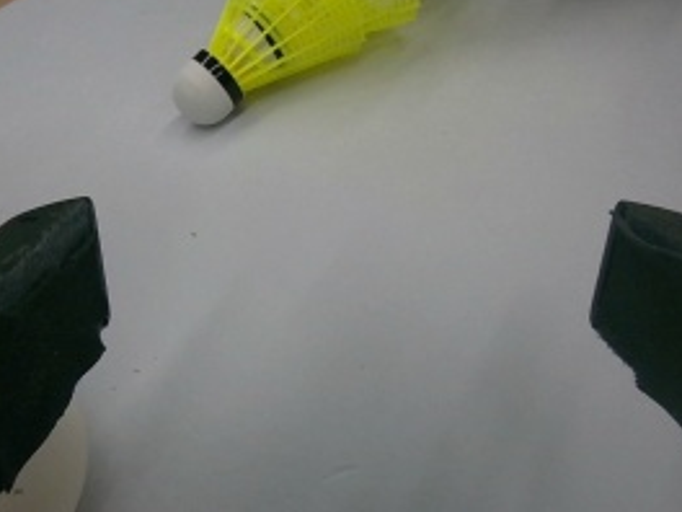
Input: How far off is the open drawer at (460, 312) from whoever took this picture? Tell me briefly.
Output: I'd need a view that shows the open drawer, and this one doesn't.
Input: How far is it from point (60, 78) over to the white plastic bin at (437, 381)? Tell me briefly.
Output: I can't tell, because I don't see any white plastic bin.
